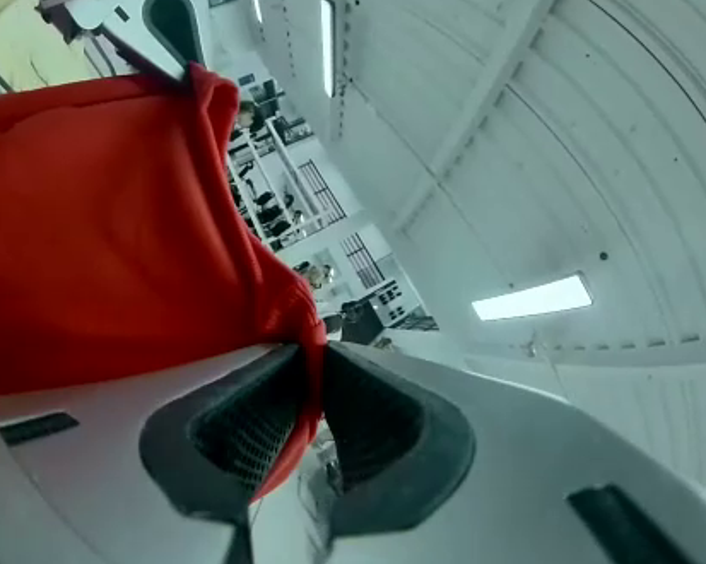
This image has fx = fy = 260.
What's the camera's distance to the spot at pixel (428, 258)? about 354.3 cm
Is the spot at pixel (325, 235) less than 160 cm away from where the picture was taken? no
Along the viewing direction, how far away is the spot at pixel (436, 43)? about 137.3 cm
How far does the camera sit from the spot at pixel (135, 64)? about 10.5 cm
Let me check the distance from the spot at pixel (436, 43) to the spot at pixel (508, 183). about 119.1 cm
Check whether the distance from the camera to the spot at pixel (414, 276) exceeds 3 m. yes
